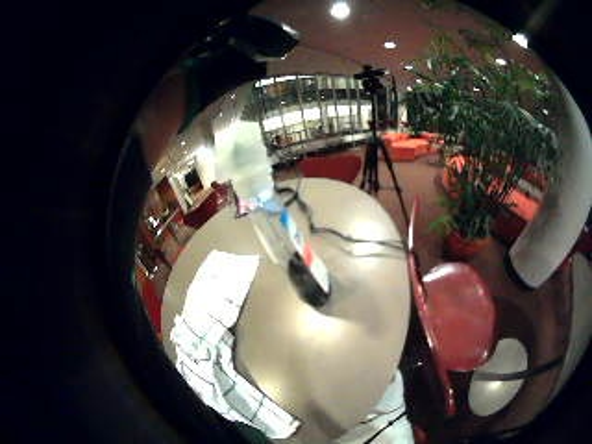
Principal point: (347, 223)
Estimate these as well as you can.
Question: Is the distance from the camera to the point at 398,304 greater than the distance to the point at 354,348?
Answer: yes

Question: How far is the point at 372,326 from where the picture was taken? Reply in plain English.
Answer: 17.6 cm, roughly.

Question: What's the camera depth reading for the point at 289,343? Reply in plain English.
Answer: 16.1 cm.

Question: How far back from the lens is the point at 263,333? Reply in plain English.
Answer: That's 16.9 cm.

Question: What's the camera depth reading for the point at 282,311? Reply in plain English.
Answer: Its depth is about 19.9 cm.

